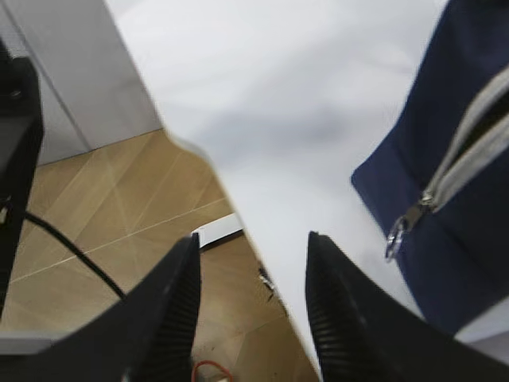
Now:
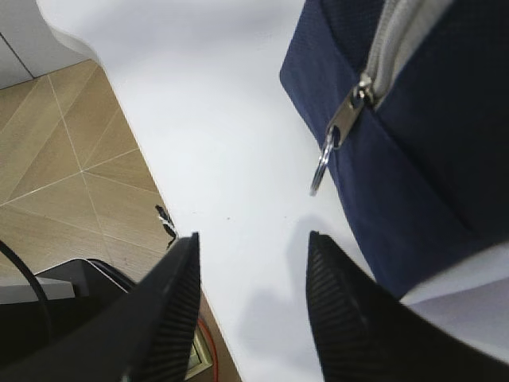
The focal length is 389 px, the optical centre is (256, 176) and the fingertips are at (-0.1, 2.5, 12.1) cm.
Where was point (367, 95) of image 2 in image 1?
[428, 204]
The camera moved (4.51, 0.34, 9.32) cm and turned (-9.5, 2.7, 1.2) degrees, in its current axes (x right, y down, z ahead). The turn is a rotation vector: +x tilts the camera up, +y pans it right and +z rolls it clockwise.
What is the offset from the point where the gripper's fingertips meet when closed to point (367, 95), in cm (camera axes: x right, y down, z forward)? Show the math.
In image 1: (428, 204)
Lens distortion: small
Corrected for the turn = (428, 204) rotated by (9.5, -2.7, -1.2) degrees = (407, 136)
Disparity in y = 136 - 95 = 41 px
Pixels from centre = 136 - 176 = -40 px
Depth = (focal length × move down - pixels from centre × move ahead) / disparity = (389 × 0.34 - (-40) × 9.32) / 41 = (132.26 - (-372.8)) / 41 = 505.06 / 41 = 12.3 cm
Right of the camera = (x - centre x) × depth / focal length = (367 - 256) × 12.3 / 389 = 3.5 cm
Down from the camera = (y - centre y) × depth / focal length = (95 - 176) × 12.3 / 389 = -2.6 cm
Offset = (right, down, depth) - fingertips = (3.5, -2.6, 12.3) - (-0.1, 2.5, 12.1) = (3.6, -5.1, 0.2) cm
If I closed now, would that point be between the fingertips? no
